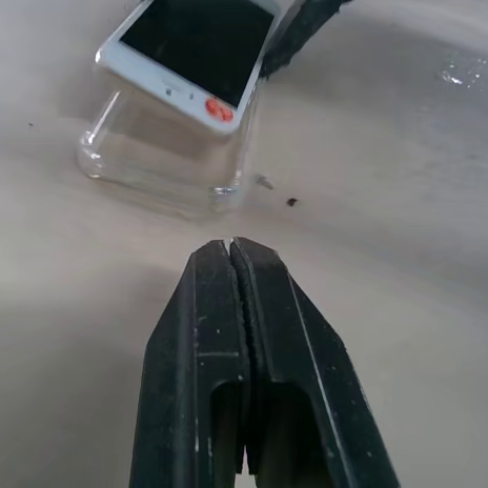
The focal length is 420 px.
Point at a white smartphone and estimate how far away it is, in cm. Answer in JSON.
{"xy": [206, 66], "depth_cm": 15.4}
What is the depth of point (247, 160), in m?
0.16
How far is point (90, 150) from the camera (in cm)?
14.4
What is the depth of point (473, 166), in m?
0.19
